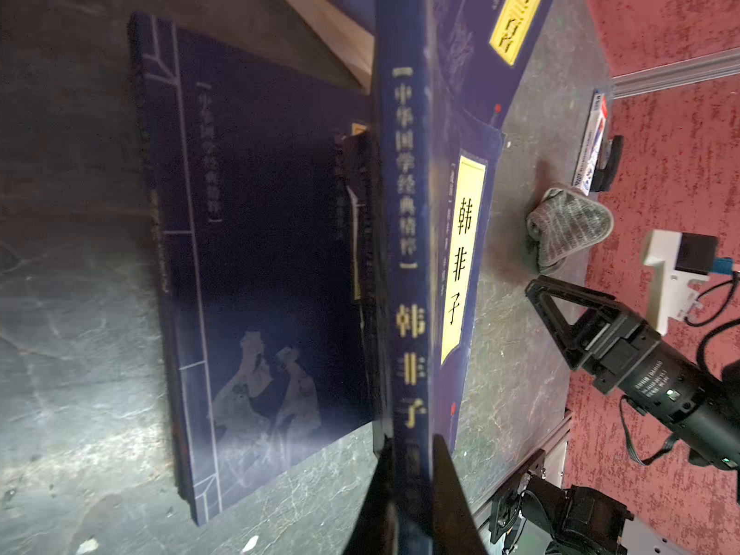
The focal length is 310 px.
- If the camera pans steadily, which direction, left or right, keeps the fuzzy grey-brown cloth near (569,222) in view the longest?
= right
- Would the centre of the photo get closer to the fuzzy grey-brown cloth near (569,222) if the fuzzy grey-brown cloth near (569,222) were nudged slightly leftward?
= yes
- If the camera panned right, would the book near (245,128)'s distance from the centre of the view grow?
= yes
